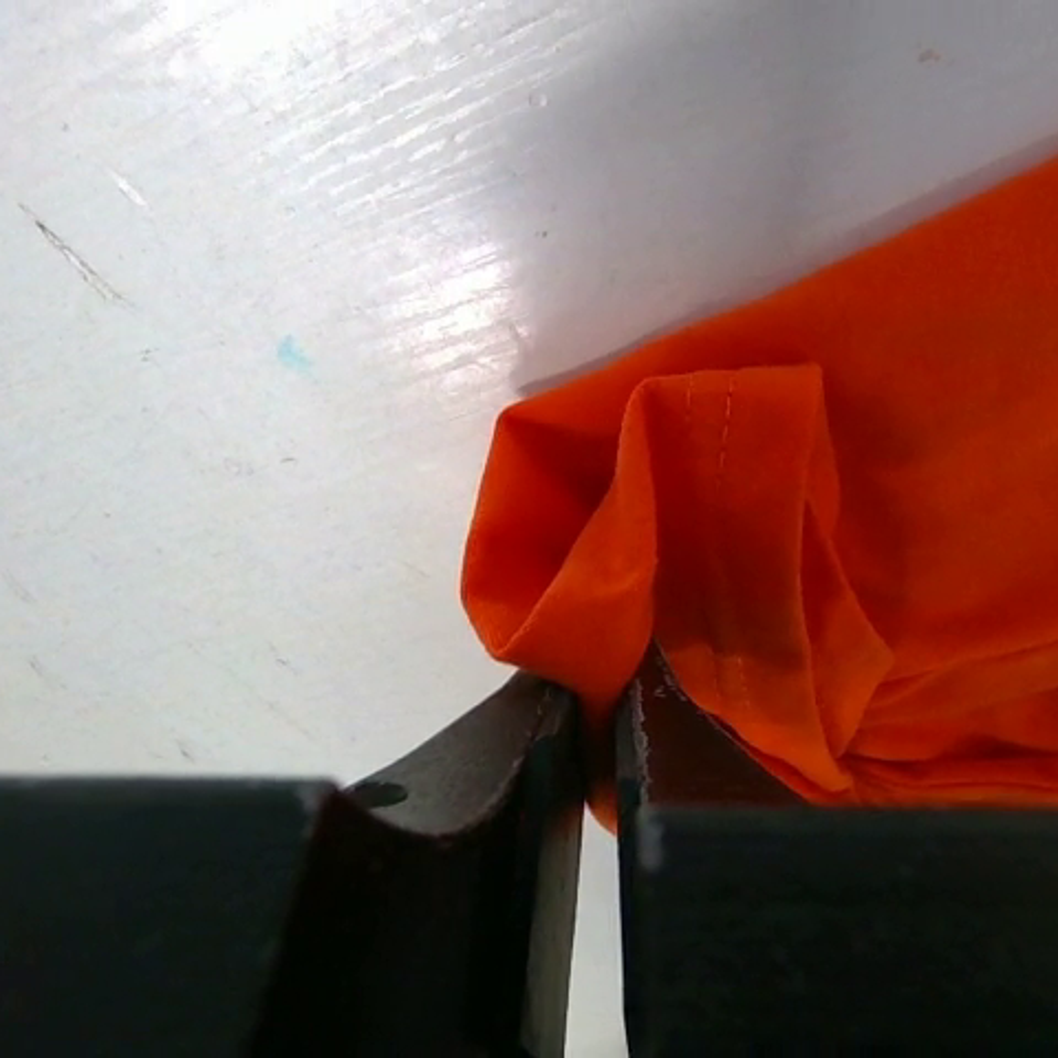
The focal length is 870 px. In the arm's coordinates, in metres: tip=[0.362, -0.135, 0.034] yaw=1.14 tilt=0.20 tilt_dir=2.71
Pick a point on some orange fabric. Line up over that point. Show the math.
Orange fabric: pixel (975, 516)
Spot straight below the gripper: (606, 637)
Offset right in the image ≈ 0.067 m
Offset up in the image ≈ 0.011 m
Image right, in the arm's axes = (cos(yaw), sin(yaw)) = (cos(1.14), sin(1.14)) = (0.418, 0.909)
Image up, in the arm's axes = (-sin(yaw), cos(yaw)) = (-0.909, 0.418)
Move = offset right × image right + offset up × image up = 0.067 × (0.418, 0.909) + 0.011 × (-0.909, 0.418) = (0.018, 0.066) m
Goal = tip + move = (0.362, -0.135) + (0.018, 0.066) = (0.380, -0.069) m
Distance to move = √(0.018² + 0.066²) = 0.068 m
Already lined up (within 0.02 m)? 0.068 ≥ 0.02, so no
